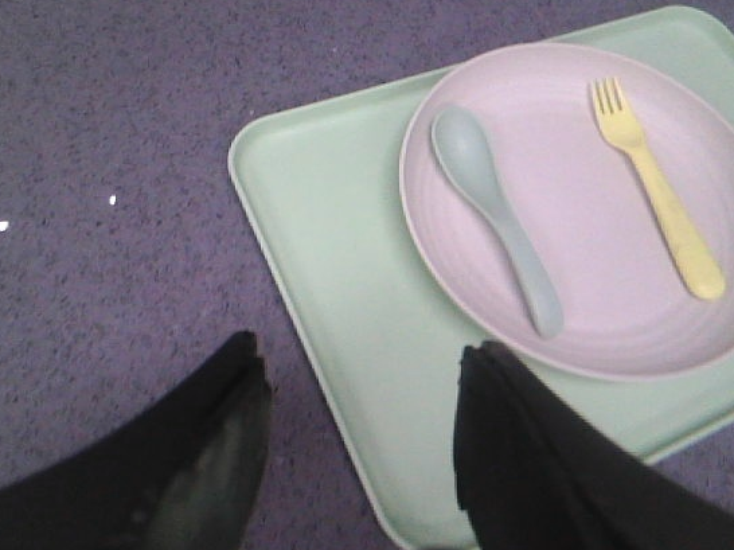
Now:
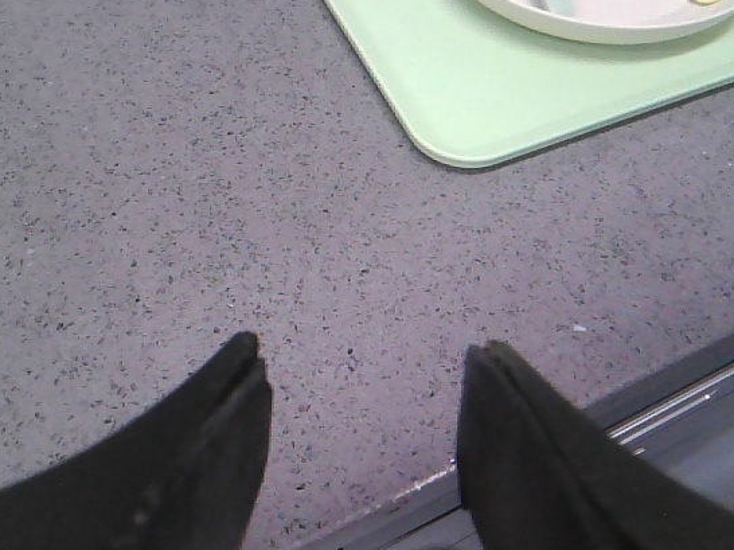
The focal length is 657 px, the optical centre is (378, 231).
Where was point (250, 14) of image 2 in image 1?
[186, 300]
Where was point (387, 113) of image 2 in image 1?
[347, 470]
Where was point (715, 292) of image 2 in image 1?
out of view
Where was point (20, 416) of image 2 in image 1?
out of view
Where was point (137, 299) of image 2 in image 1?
out of view
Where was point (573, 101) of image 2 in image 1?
hidden
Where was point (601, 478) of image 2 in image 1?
on the gripper
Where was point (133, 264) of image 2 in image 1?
out of view
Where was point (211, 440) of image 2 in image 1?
on the gripper
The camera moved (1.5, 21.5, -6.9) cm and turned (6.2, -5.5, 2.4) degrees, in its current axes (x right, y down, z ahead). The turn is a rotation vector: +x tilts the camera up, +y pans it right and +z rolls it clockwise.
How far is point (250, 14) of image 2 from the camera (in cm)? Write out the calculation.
Same point in image 1: (186, 300)
Lens distortion: small
Without the rotation = (186, 300) rotated by (-6.2, 5.5, -2.4) degrees = (255, 377)
Shift in y = 377 - 14 = 363 px
Pixels from centre = 377 - 231 = 146 px
Depth = (focal length * move down - pixels from centre * move ahead) / shift = (657 * 21.5 - 146 * (-6.9)) / 363 = (14125.5 - (-1007.4)) / 363 = 15132.9 / 363 = 41.7 cm
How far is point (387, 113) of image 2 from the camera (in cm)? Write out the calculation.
Same point in image 1: (347, 470)
Lens distortion: small
Without the rotation = (347, 470) rotated by (-6.2, 5.5, -2.4) degrees = (422, 554)
Shift in y = 554 - 113 = 441 px
Pixels from centre = 554 - 231 = 323 px
Depth = (focal length * move down - pixels from centre * move ahead) / shift = (657 * 21.5 - 323 * (-6.9)) / 441 = (14125.5 - (-2228.7)) / 441 = 16354.2 / 441 = 37.1 cm
